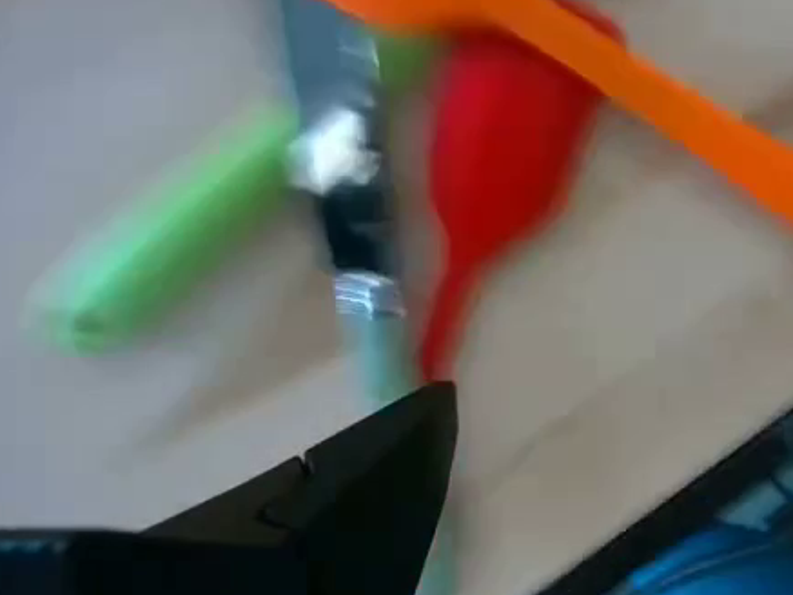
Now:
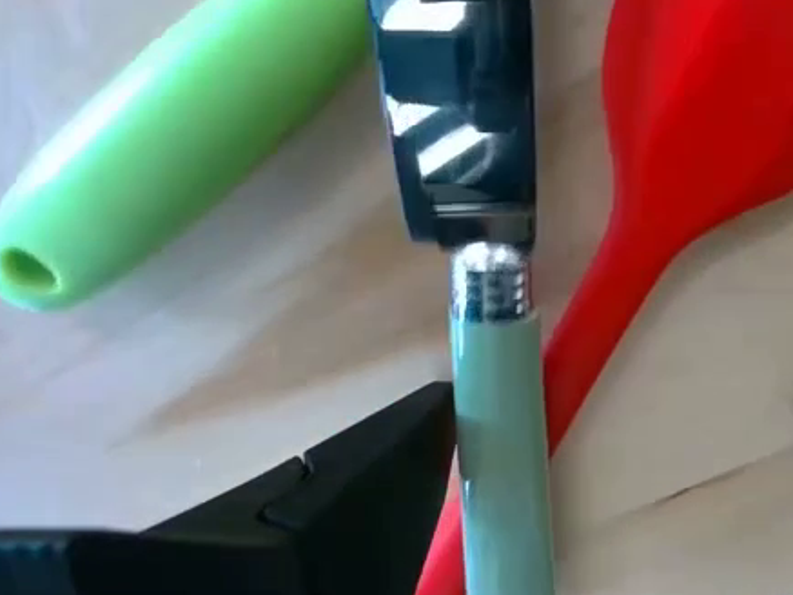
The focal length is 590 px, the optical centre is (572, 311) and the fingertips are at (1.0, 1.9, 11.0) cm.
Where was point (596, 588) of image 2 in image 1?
[477, 545]
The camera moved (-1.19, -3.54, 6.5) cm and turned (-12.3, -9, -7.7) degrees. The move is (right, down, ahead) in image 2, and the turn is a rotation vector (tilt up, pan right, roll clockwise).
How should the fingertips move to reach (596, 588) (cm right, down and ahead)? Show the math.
In image 1: (477, 545)
Lens distortion: small
With the camera's turn undone = (477, 545) rotated by (12.3, 9, 7.7) degrees = (553, 398)
Disparity in y = 398 - 588 = -190 px
Pixels from centre = 398 - 311 = 87 px
Depth = (focal length * move down - pixels from centre * move ahead) / disparity = (590 * (-3.54) - 87 * 6.5) / (-190) = (-2088.6 - 565.5) / (-190) = -2654.1 / (-190) = 14.0 cm
Right of the camera = (x - centre x) * depth / focal length = (596 - 572) * 14.0 / 590 = 0.6 cm
Down from the camera = (y - centre y) * depth / focal length = (588 - 311) * 14.0 / 590 = 6.6 cm
Offset = (right, down, depth) - fingertips = (0.6, 6.6, 14.0) - (1.0, 1.9, 11.0) = (-0.4, 4.7, 3.0) cm
Would closing now pinch that exact spot? no
